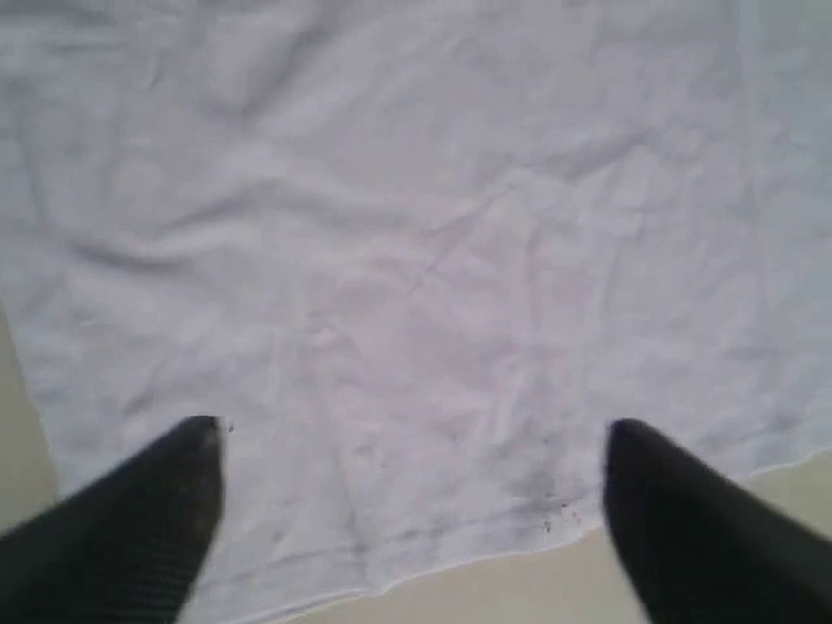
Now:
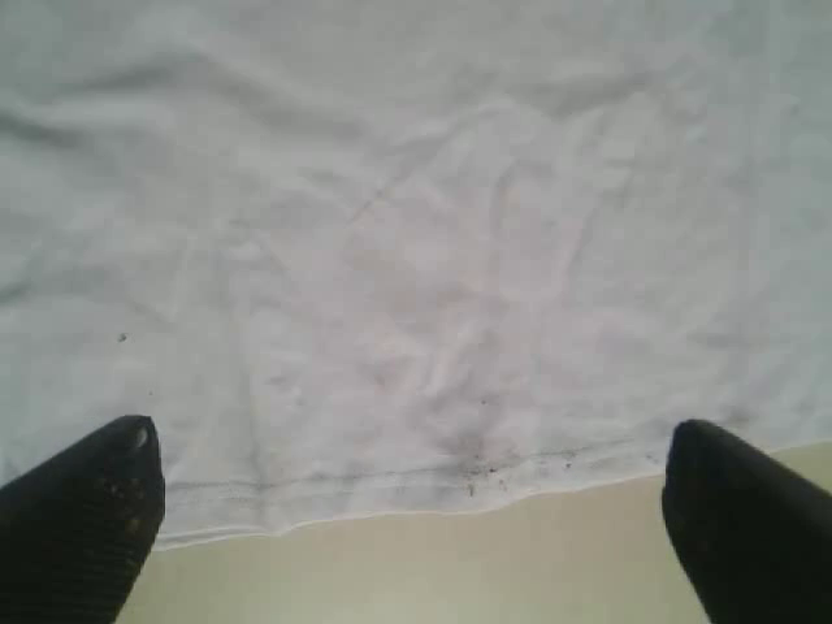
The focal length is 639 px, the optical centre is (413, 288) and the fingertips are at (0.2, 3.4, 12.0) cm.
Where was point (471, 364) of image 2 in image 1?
[529, 409]
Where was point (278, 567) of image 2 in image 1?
out of view
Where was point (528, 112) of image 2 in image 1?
[546, 180]
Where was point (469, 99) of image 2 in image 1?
[495, 177]
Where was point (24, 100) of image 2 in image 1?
[138, 241]
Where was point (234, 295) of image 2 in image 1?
[318, 377]
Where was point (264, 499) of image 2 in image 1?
[365, 561]
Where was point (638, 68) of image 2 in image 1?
[637, 125]
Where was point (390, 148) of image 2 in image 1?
[433, 230]
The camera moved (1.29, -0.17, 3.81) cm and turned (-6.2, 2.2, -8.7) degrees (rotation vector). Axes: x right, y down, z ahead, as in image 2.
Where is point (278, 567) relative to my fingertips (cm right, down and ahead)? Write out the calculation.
Match in image 1: out of view, so can't triangulate
Estimated depth: about 28.7 cm
Right of the camera = (x - centre x) * depth / focal length = (278 - 413) * 28.7 / 639 = -6.1 cm
Down from the camera = (y - centre y) * depth / focal length = (567 - 288) * 28.7 / 639 = 12.5 cm
Offset = (right, down, depth) - fingertips = (-6.1, 12.5, 28.7) - (0.2, 3.4, 12.0) = (-6.3, 9.1, 16.7) cm
Between the fingers? no
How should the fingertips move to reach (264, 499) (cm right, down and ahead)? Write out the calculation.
Match in image 1: (365, 561)
Lens distortion: small
Corrected for the turn = (365, 561) rotated by (6.2, -2.2, 8.7) degrees = (308, 472)
Parallax in x = 308 - 264 = 44 px
Pixels from centre = 308 - 413 = -105 px
Depth = (focal length * move right - pixels from centre * move ahead) / parallax = (639 * 1.29 - (-105) * 3.81) / 44 = (824.31 - (-400.05)) / 44 = 1224.36 / 44 = 27.8 cm
Right of the camera = (x - centre x) * depth / focal length = (264 - 413) * 27.8 / 639 = -6.5 cm
Down from the camera = (y - centre y) * depth / focal length = (499 - 288) * 27.8 / 639 = 9.2 cm
Offset = (right, down, depth) - fingertips = (-6.5, 9.2, 27.8) - (0.2, 3.4, 12.0) = (-6.7, 5.8, 15.8) cm
Between the fingers? no
